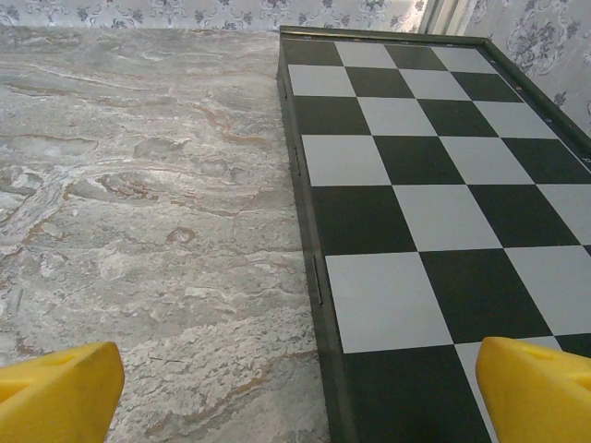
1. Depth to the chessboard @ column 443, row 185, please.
0.180 m
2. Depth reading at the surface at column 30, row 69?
0.284 m
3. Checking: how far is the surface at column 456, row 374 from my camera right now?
0.119 m
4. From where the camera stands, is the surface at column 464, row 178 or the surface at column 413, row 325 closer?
The surface at column 413, row 325
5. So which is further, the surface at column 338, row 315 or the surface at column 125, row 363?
The surface at column 125, row 363
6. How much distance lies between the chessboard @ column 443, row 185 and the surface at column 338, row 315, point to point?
0.093 m
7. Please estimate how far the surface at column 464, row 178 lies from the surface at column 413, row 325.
0.093 m
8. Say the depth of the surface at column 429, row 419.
0.109 m
